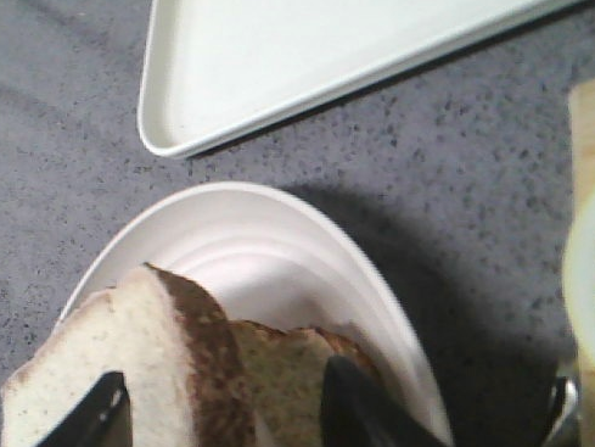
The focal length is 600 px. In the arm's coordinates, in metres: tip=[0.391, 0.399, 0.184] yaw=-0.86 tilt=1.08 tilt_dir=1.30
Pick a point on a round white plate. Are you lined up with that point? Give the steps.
Round white plate: at (269, 256)
Where the gripper would land if it went straight down: (404, 440)
Offset right in the image ≈ -0.034 m
Offset up in the image ≈ 0.061 m
Image right, in the arm's axes = (cos(yaw), sin(yaw)) = (cos(-0.86), sin(-0.86)) = (0.652, -0.758)
Image up, in the arm's axes = (-sin(yaw), cos(yaw)) = (0.758, 0.652)
Move = offset right × image right + offset up × image up = -0.034 × (0.652, -0.758) + 0.061 × (0.758, 0.652) = (0.024, 0.066) m
New position = tip + move = (0.391, 0.399) + (0.024, 0.066) = (0.415, 0.465) m
Length of the move = √(0.024² + 0.066²) = 0.070 m
Lined up (within 0.02 m)? 0.070 ≥ 0.02, so no
